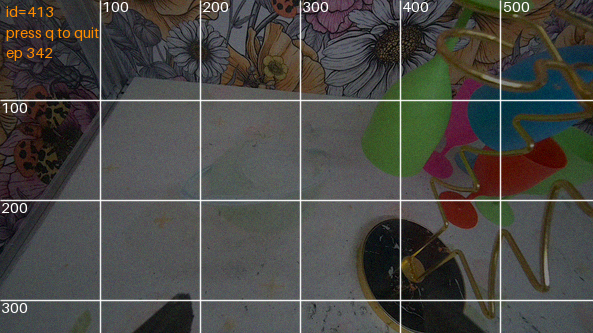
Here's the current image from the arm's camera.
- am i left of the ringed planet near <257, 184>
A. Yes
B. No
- B. No
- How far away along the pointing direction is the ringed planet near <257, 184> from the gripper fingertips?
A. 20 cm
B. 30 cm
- B. 30 cm
